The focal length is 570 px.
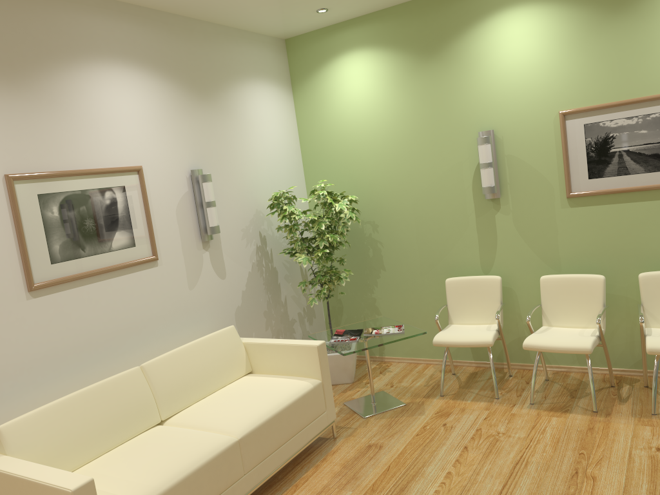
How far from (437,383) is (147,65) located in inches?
139

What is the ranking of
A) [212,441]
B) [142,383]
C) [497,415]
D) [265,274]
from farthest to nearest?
[265,274], [497,415], [142,383], [212,441]

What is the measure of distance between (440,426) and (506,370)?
47.2 inches

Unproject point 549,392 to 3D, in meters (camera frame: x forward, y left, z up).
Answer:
(4.52, -1.74, -1.15)

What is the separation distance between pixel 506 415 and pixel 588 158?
2099mm

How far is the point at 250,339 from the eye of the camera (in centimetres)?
448

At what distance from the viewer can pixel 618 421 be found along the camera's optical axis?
12.8 ft

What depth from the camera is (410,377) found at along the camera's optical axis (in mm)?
5264

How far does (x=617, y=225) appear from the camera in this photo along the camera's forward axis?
14.8ft

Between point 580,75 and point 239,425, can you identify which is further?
point 580,75

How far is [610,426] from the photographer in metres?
3.85

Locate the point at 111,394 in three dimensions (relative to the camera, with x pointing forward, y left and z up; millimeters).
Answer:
(3424, 1311, -882)

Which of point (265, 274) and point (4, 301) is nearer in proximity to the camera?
point (4, 301)

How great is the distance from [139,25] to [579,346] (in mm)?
3940

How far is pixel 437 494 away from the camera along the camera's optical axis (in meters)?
3.34

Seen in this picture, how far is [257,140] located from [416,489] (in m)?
3.31

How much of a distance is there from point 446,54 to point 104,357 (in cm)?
367

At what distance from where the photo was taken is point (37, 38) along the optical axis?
3.53 meters

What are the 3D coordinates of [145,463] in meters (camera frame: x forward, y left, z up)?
(3.08, 0.99, -1.16)

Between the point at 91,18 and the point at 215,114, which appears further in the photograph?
the point at 215,114

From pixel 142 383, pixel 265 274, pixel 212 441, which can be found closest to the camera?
pixel 212 441

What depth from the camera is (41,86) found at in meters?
3.54

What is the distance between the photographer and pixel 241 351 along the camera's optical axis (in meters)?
4.38
